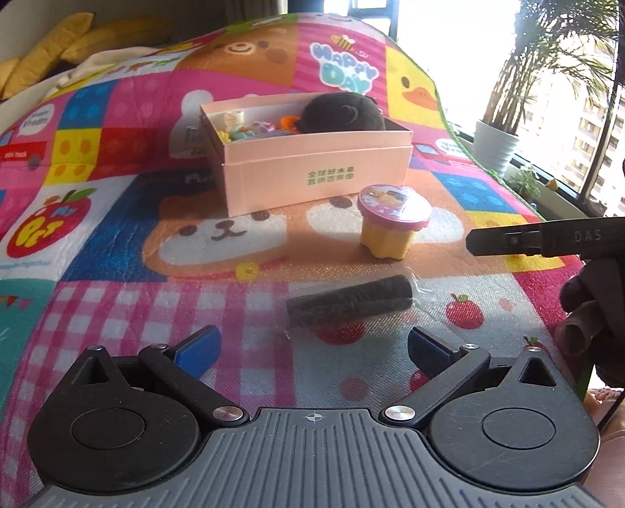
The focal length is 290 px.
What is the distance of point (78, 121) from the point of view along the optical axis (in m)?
0.304

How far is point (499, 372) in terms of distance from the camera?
0.079m

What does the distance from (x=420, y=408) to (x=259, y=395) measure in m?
0.091

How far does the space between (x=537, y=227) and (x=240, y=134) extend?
0.334m

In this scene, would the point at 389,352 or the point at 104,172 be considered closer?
the point at 389,352

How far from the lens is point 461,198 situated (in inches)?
12.21

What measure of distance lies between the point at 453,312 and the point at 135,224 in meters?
0.274

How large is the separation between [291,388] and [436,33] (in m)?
2.759

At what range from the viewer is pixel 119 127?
0.328 meters

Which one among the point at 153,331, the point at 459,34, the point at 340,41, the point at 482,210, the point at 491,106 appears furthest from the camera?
the point at 459,34

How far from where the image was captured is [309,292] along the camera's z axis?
0.617 ft

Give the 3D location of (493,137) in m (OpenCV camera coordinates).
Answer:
(1.016, -0.674, 1.304)

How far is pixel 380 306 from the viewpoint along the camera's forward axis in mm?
175

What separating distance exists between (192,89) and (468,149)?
1950 mm

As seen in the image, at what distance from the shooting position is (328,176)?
26.3 centimetres

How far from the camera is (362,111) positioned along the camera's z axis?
243 millimetres

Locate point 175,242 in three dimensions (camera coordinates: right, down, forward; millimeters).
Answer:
(-111, -13, 218)

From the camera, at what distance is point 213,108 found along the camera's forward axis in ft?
1.109

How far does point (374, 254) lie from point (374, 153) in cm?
11.2

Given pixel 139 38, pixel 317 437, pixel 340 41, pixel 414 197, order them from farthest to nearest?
pixel 139 38 > pixel 340 41 > pixel 414 197 > pixel 317 437

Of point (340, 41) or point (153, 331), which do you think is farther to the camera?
point (340, 41)

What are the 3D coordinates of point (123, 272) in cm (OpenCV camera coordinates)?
(-14.1, 1.0, 18.6)

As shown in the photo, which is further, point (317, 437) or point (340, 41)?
point (340, 41)
